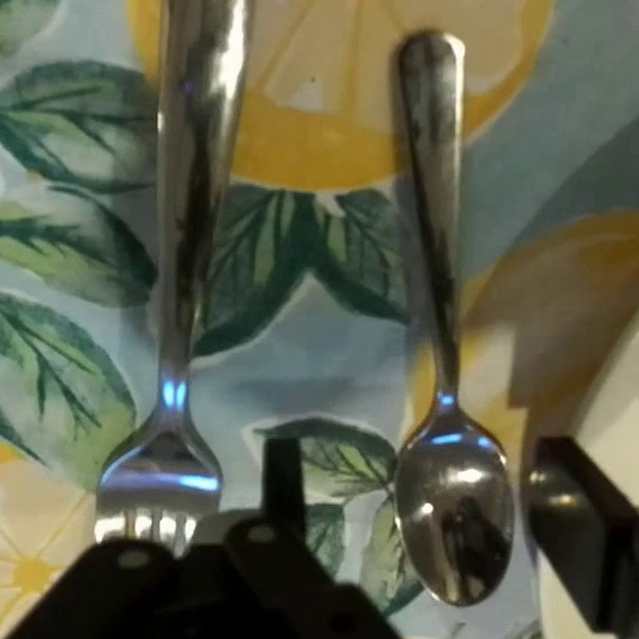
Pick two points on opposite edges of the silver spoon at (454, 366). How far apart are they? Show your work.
Physical size: about 12.4 cm
Endpoints: (454, 37), (454, 604)
Size in pixels = 604 - 37 = 567 px
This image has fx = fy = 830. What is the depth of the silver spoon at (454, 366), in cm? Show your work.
Depth = focal length * physical size / size in pixels = 830 * 12.4 / 567 = 18.2 cm
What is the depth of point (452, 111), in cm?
16.1
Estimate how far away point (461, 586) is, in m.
0.19
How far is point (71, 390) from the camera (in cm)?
18.5
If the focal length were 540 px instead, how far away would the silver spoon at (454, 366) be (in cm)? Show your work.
Depth = focal length * physical size / size in pixels = 540 * 12.4 / 567 = 11.8 cm
